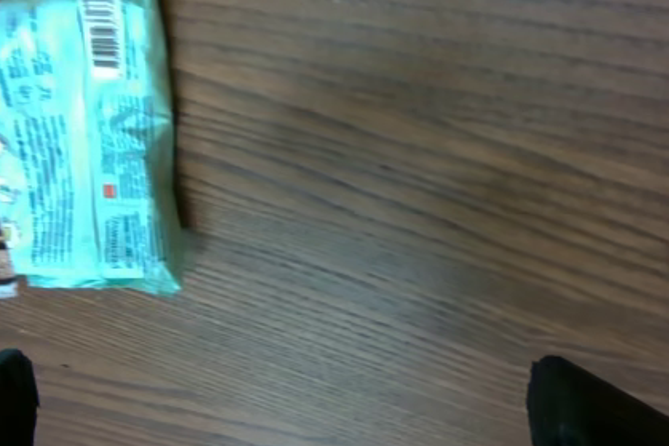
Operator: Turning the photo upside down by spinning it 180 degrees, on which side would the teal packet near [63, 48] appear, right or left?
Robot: Right
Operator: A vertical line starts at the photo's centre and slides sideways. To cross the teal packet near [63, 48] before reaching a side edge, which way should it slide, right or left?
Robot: Left
